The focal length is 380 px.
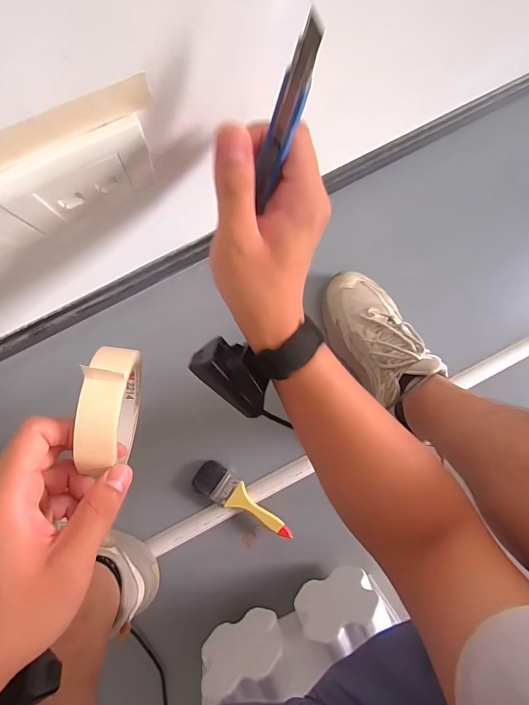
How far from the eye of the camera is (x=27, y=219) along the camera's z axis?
0.229 metres

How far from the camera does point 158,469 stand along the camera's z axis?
0.607 metres

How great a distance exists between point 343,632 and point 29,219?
1.938 ft

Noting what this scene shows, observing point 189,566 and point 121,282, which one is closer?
point 121,282

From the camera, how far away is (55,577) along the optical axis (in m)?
0.211

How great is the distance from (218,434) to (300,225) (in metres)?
0.449

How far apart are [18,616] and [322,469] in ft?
0.745

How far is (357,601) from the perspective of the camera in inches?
21.69

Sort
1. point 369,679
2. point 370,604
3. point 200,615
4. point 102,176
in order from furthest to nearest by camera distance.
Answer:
point 200,615, point 370,604, point 369,679, point 102,176

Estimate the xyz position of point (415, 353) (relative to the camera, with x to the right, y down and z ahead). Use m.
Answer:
(0.200, 0.002, 0.503)

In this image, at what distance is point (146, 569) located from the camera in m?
0.547

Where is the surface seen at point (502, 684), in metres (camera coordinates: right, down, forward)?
(0.123, 0.172, 0.196)

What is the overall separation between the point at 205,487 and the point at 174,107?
51.1cm

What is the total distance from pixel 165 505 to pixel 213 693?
250 millimetres

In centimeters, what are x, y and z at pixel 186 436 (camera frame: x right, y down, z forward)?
(-12.6, 13.6, 61.6)

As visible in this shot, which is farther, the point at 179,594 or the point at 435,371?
the point at 179,594

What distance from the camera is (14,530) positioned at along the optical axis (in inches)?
8.15

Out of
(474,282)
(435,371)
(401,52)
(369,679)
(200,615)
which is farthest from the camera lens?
(474,282)

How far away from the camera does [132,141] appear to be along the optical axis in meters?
0.210

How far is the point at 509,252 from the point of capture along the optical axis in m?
0.878

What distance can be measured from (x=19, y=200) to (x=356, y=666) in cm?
52.1

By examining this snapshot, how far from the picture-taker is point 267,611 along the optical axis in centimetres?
59.5

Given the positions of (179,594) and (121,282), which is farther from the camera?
(179,594)
